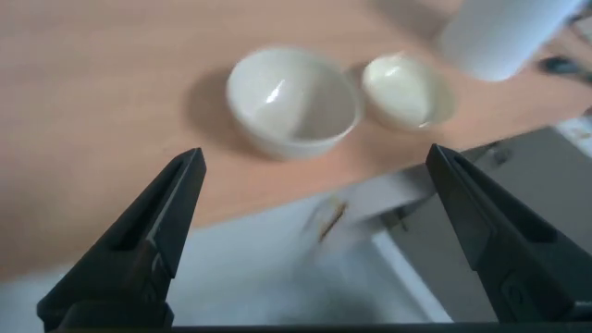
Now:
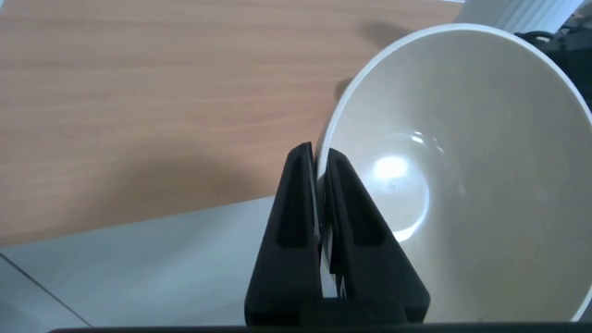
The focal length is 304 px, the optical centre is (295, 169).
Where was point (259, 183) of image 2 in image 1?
[273, 199]
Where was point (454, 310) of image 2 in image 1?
out of view
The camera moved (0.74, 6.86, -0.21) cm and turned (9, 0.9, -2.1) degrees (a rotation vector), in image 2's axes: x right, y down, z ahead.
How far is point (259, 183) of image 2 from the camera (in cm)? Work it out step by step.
Same point in image 1: (273, 199)
Lens distortion: small
With the camera's turn undone = (273, 199) rotated by (-9, -0.9, 2.1) degrees = (265, 247)
Shift in y = 247 - 183 = 64 px
Pixels from centre = 247 - 169 = 78 px
Depth = (focal length * move down - pixels from centre * move ahead) / shift = (304 * 6.86 - 78 * (-0.21)) / 64 = (2085.44 - (-16.38)) / 64 = 2101.82 / 64 = 32.8 cm
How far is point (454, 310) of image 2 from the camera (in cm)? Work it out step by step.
Same point in image 1: out of view, so can't triangulate
Depth by eye ≈ 15.4 cm
